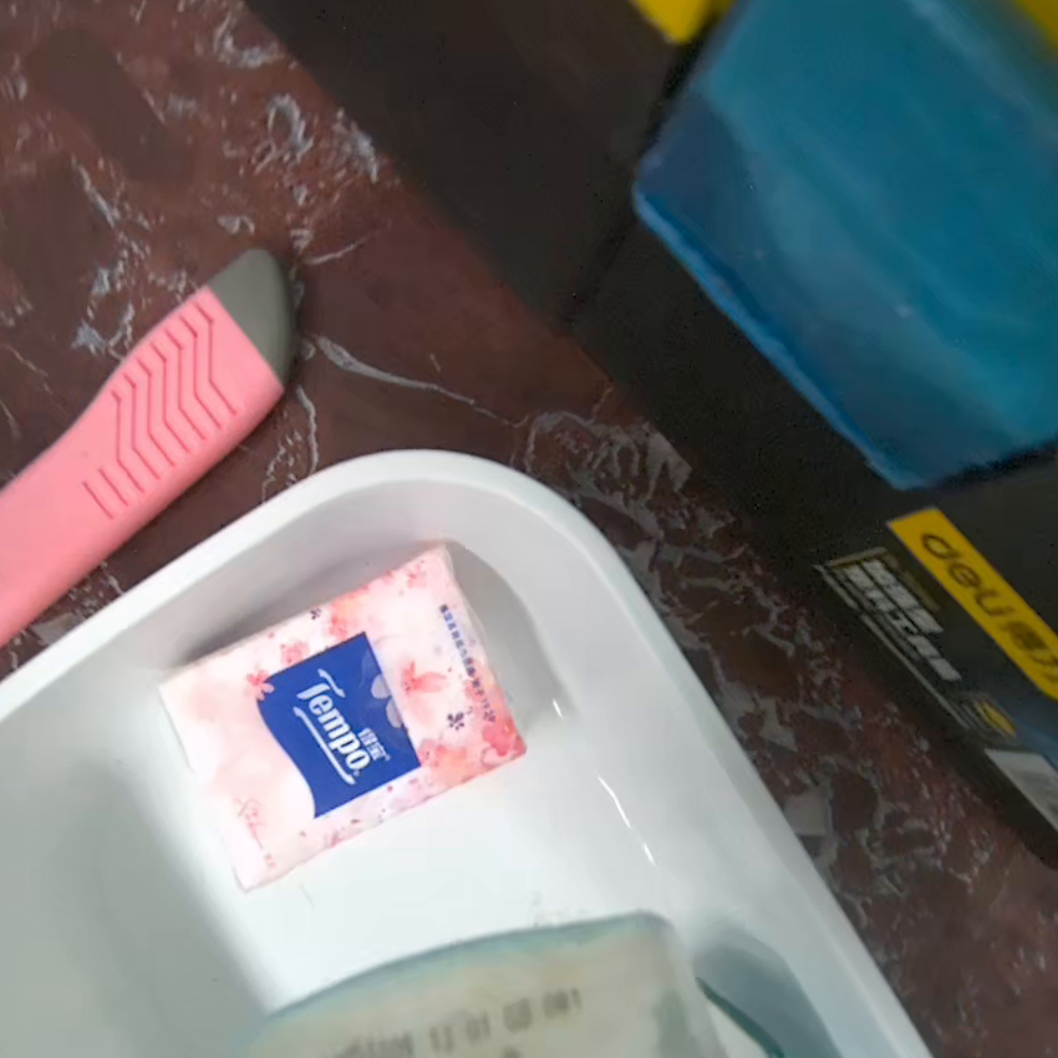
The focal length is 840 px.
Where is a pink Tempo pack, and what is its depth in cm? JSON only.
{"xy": [345, 712], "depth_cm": 19.7}
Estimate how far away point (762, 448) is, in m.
0.191
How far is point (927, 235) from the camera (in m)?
0.099
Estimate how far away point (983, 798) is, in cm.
23.0
